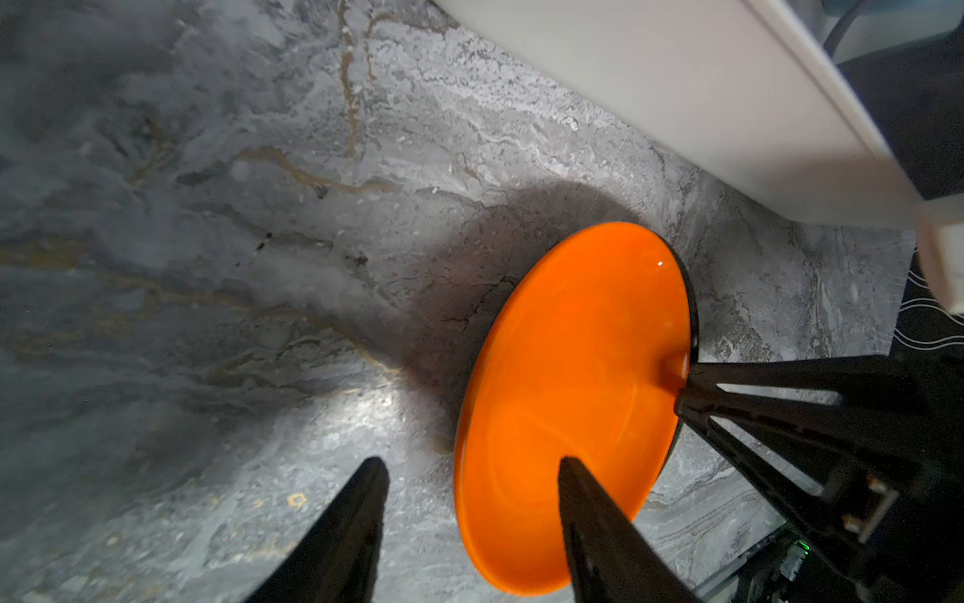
Give the distance from the end effector fingertips to the plain orange round plate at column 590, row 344. A rough figure will do. Spell it out.
Ten centimetres.
